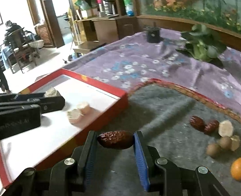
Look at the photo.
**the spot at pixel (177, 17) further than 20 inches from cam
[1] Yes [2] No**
1

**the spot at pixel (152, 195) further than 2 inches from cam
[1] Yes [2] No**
1

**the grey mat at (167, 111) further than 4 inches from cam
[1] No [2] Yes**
2

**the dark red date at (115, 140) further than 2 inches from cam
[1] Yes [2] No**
1

